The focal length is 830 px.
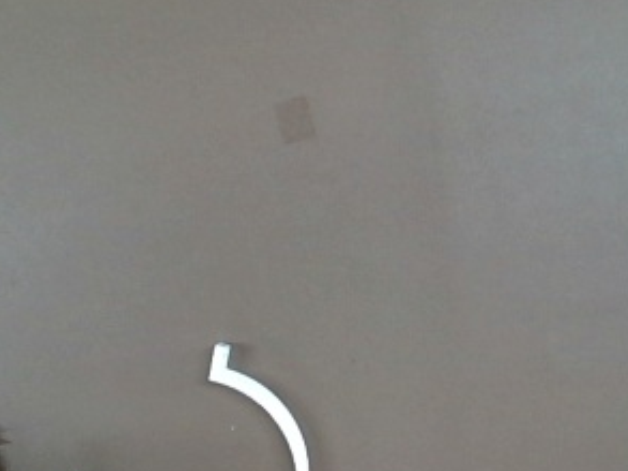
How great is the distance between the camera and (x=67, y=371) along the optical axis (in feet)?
1.962

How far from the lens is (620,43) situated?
0.586m

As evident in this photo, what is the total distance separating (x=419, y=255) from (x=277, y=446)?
170 millimetres

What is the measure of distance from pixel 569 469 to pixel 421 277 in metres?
0.175

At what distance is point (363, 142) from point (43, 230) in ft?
0.777

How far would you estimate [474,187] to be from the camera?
58.8 cm

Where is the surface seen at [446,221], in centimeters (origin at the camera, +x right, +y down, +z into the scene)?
(9.3, -0.9, 58.8)

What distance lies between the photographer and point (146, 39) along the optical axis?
0.601 m

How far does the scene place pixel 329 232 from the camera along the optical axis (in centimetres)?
59.2

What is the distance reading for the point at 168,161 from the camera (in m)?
0.598

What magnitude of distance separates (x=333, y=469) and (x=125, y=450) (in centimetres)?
15.3

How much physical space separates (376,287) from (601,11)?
243 mm

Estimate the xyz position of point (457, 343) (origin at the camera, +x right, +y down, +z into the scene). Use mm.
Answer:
(102, 77, 586)

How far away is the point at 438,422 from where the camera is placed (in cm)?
58.5

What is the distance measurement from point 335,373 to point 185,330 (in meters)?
0.112

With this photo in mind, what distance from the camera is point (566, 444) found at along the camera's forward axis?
22.84 inches

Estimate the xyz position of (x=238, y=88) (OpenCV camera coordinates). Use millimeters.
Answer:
(-52, -101, 597)

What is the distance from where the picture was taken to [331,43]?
59.5cm
